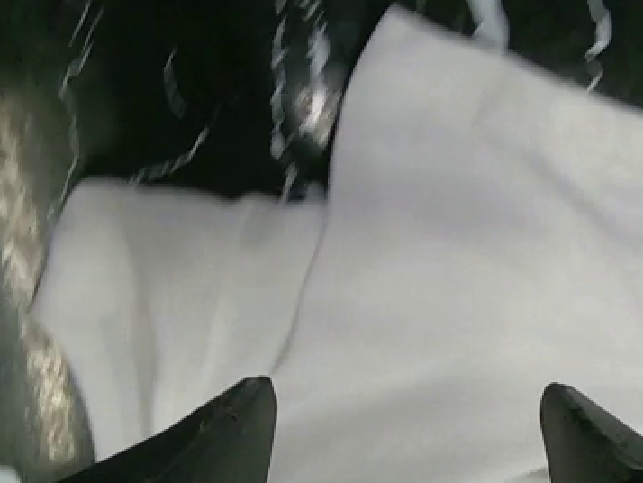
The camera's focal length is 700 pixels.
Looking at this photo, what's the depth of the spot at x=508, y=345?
237 millimetres.
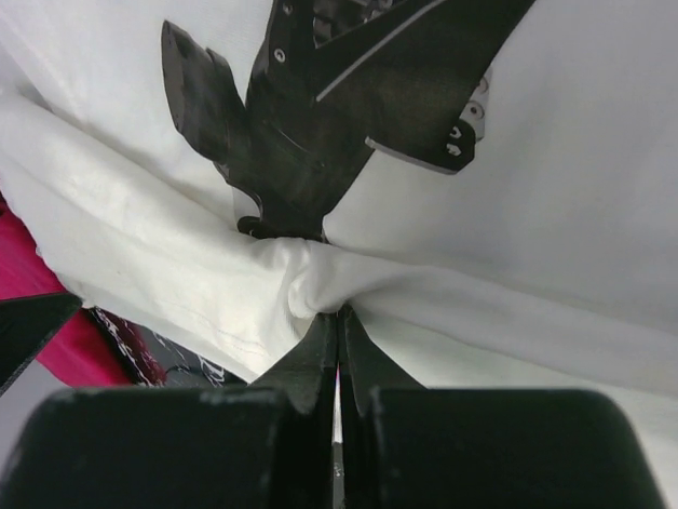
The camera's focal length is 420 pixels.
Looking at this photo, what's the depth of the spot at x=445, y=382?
137 millimetres.
